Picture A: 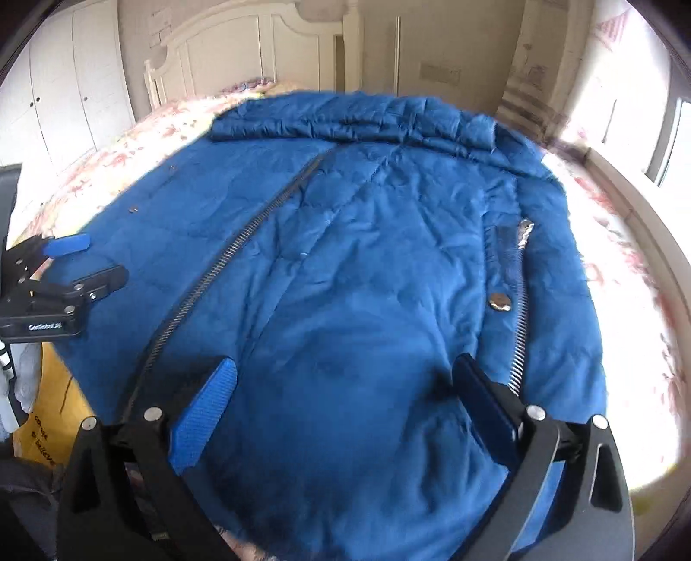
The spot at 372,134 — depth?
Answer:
29.0 cm.
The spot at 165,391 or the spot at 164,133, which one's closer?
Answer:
The spot at 165,391.
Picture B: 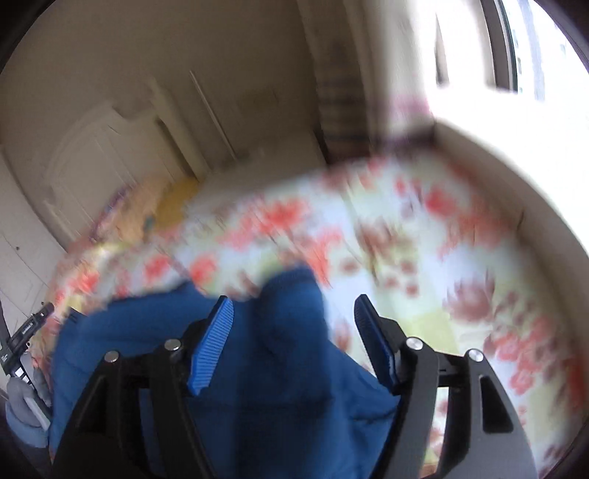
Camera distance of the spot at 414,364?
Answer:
6.1 cm.
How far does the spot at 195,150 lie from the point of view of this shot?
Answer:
96.8 cm.
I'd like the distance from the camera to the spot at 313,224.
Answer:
29.8 cm.
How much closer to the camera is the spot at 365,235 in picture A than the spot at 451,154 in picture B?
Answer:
9.9 cm.
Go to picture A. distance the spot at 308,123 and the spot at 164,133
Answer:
31.2 cm.
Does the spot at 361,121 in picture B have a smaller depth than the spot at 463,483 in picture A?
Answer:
No.
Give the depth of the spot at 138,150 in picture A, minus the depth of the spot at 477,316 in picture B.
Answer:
18.2 cm.
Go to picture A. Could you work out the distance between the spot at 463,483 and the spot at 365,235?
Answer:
16.3 cm.
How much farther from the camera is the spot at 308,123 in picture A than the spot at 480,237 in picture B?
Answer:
12.4 cm.
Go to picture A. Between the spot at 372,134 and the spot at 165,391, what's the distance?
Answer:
32.8 cm.
